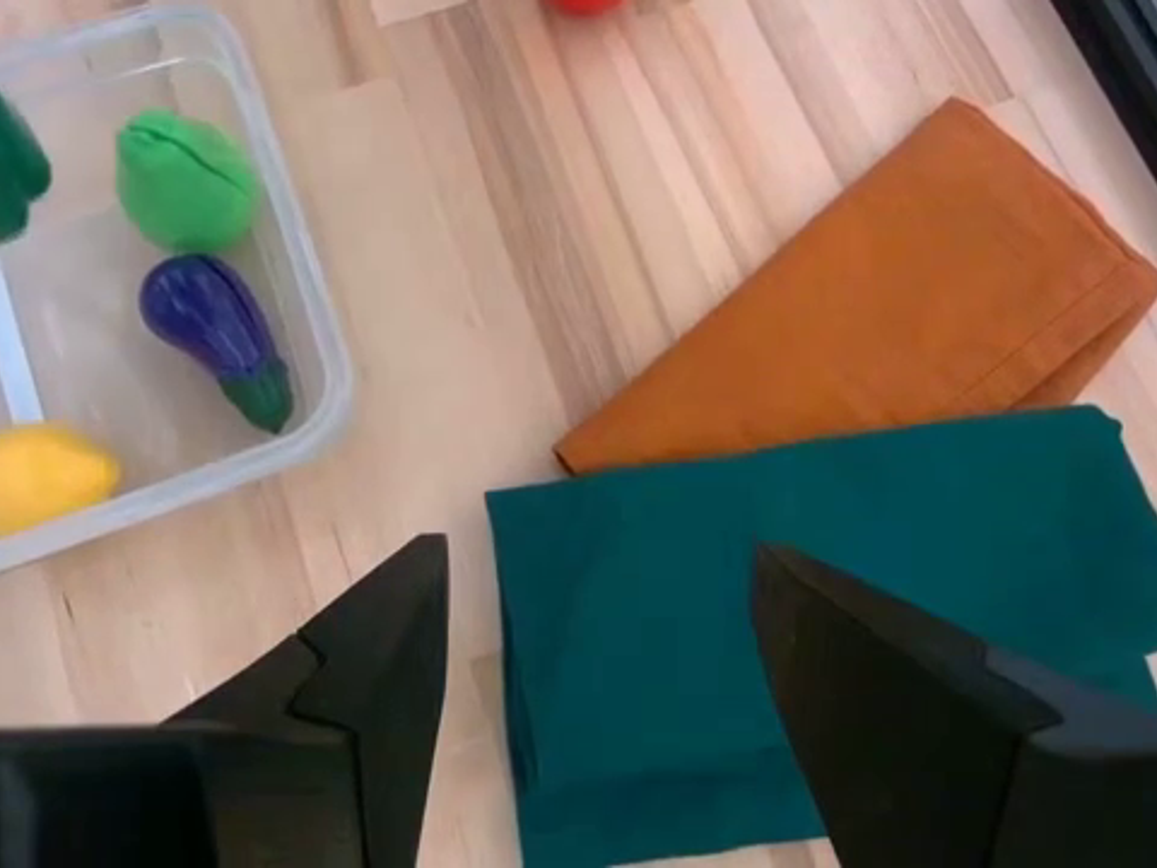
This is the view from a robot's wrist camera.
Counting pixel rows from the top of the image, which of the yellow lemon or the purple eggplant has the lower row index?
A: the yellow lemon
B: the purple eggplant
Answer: B: the purple eggplant
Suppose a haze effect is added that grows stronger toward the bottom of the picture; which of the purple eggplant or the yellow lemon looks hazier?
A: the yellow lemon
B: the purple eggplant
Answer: A: the yellow lemon
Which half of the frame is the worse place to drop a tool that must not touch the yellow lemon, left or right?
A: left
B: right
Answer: A: left
